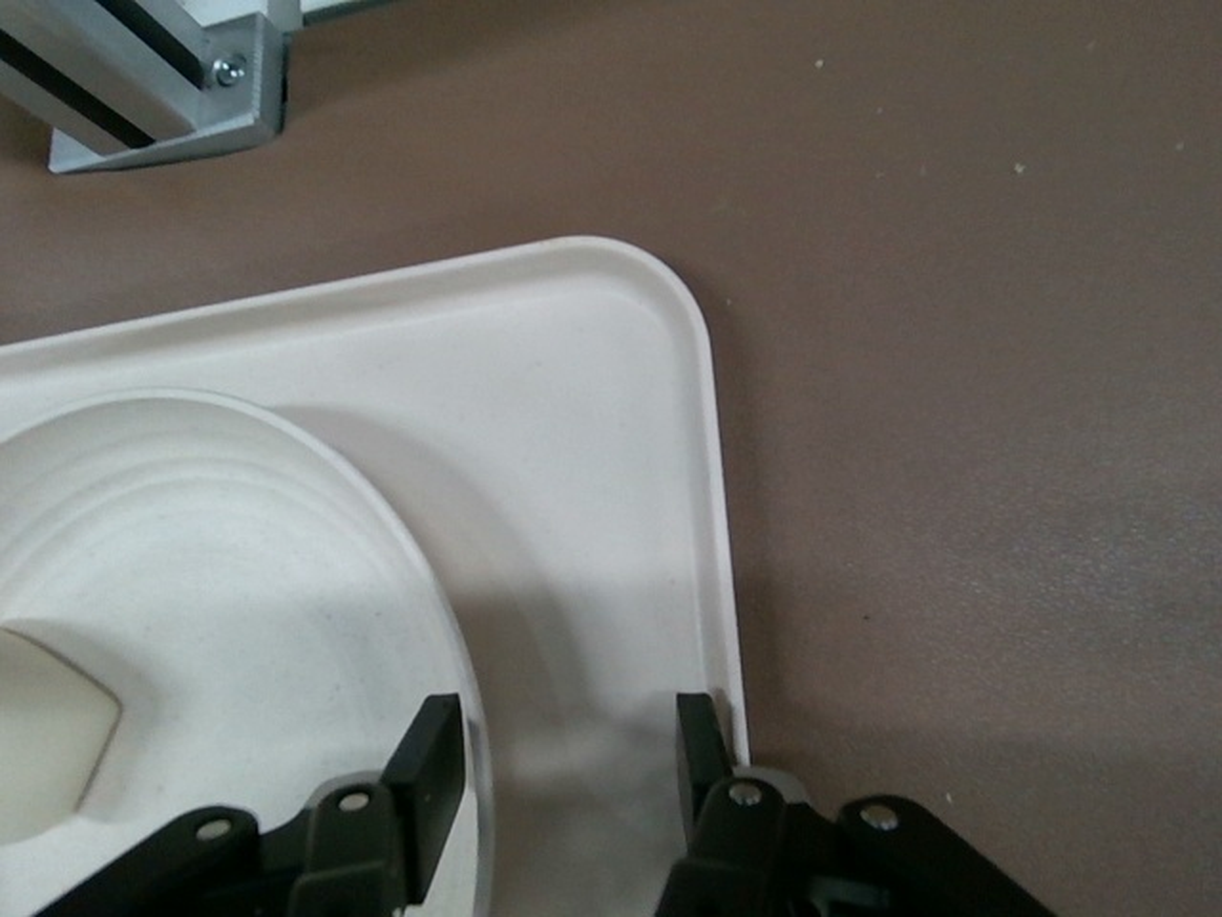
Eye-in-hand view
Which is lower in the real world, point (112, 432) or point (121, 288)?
Point (121, 288).
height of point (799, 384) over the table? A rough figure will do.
Around 0 centimeters.
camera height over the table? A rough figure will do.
Around 17 centimeters.
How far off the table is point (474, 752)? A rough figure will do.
Around 2 centimeters.
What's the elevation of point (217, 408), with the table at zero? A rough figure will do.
Around 3 centimeters.
